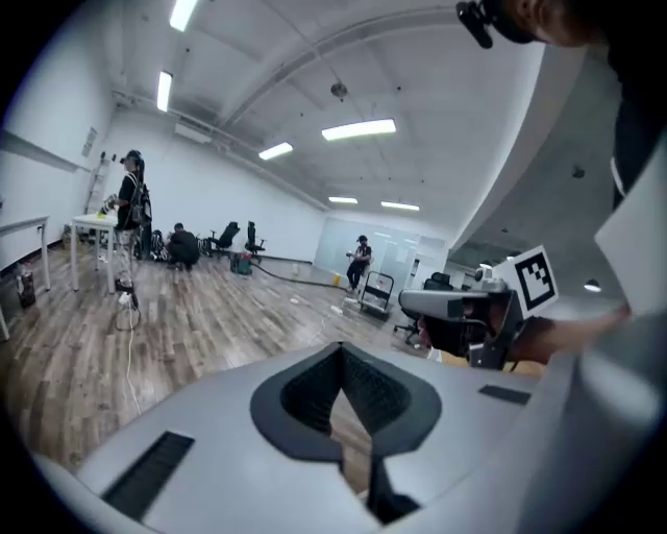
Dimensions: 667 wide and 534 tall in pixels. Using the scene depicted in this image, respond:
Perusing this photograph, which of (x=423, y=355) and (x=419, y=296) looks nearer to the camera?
(x=419, y=296)

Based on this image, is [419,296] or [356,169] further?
[356,169]

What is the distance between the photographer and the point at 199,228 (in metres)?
3.470

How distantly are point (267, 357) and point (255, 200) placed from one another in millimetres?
4927

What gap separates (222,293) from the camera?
1996mm

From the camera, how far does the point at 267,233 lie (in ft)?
17.325

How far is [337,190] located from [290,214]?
2319 mm

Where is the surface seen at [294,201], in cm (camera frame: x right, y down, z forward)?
(-168.3, -244.3, 578.4)

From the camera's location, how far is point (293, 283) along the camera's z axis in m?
3.637

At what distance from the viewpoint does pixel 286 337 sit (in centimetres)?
157.2

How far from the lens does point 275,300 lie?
7.851 feet

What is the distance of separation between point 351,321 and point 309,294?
1142 millimetres

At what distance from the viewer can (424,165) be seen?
3.330 m

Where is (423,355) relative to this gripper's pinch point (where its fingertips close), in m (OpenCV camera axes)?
(1.180, 1.205, 1.718)

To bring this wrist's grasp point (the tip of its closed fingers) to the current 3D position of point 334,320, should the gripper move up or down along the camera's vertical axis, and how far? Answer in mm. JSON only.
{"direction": "down", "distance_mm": 817}

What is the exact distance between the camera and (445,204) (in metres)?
4.670

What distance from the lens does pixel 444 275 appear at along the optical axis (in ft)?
7.781

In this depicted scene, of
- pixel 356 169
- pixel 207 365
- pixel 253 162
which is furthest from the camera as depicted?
pixel 356 169

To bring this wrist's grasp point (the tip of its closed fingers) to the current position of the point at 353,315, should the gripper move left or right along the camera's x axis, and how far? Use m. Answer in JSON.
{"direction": "right", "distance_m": 0.286}

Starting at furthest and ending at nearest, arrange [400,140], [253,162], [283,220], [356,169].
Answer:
1. [283,220]
2. [356,169]
3. [253,162]
4. [400,140]

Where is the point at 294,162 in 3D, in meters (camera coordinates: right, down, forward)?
(-1.486, -3.526, 4.764)

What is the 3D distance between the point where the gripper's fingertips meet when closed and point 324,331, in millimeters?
2014

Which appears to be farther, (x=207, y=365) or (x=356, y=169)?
(x=356, y=169)

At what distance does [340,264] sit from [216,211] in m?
4.838

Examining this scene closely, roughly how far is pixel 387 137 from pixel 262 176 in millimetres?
3958

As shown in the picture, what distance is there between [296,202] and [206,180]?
128.81 inches

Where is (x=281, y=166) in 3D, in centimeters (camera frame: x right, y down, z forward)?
(-182.1, -321.2, 450.5)
